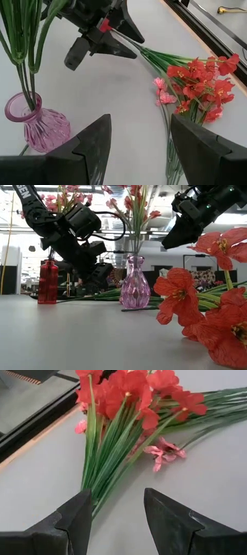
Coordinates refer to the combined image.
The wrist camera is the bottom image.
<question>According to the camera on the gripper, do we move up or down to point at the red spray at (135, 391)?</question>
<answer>Up.</answer>
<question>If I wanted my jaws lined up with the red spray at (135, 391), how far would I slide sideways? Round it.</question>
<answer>2 cm to the right.</answer>
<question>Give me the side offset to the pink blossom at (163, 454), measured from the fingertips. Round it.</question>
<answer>5 cm to the right.</answer>
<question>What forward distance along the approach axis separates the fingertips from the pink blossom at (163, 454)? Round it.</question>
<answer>8 cm.</answer>
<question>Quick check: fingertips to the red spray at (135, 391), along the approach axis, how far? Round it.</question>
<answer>6 cm.</answer>
